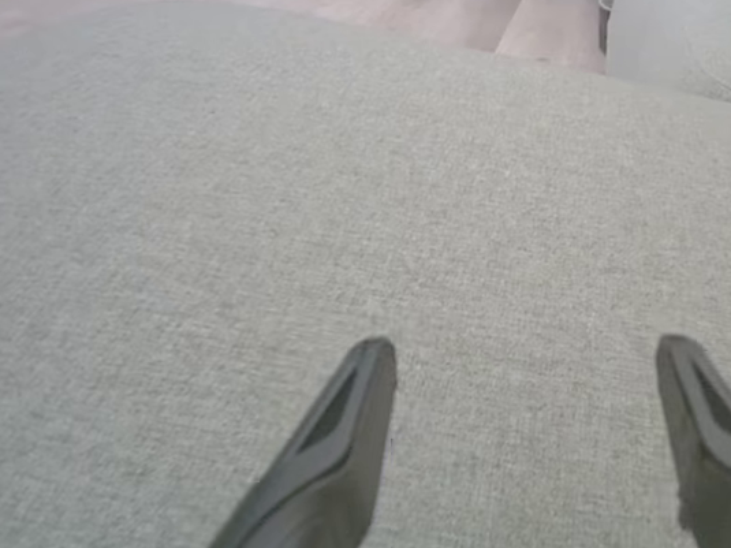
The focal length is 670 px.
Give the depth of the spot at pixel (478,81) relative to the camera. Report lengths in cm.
~37.8 cm
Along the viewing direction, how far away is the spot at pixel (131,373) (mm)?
~194 mm
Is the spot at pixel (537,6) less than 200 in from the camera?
yes
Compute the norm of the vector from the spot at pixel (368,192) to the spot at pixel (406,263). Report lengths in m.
~0.046 m
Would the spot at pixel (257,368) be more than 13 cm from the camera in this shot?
yes
